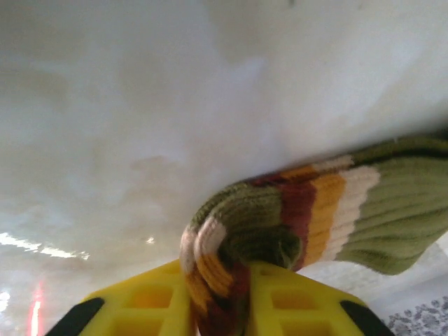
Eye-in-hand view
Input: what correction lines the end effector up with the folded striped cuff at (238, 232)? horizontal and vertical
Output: right: 5 millimeters and up: 22 millimeters
